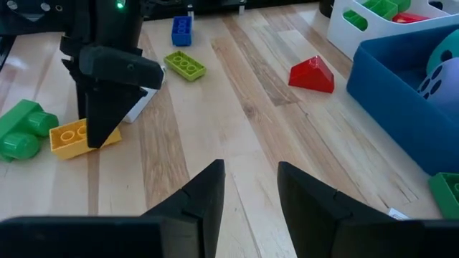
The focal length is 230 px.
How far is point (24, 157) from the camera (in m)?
0.243
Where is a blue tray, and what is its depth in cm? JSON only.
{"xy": [391, 57], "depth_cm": 34.3}
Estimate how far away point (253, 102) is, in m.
0.321
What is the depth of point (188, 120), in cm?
29.6
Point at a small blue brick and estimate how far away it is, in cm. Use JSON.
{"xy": [182, 27], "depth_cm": 39.9}
